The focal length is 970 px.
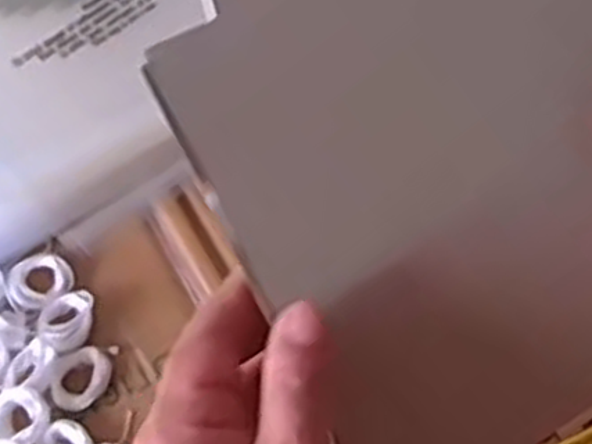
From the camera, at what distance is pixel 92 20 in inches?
22.05

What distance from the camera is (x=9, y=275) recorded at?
0.507m

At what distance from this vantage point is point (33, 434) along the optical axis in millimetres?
465

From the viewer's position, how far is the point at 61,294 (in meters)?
0.501

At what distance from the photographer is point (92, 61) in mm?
542

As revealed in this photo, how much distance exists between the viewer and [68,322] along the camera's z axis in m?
0.492

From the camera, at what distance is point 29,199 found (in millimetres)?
494

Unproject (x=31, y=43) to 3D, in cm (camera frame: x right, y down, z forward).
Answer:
(-13.8, -9.3, 55.5)

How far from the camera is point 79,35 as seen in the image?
0.554 meters

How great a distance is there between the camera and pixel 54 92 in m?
0.534
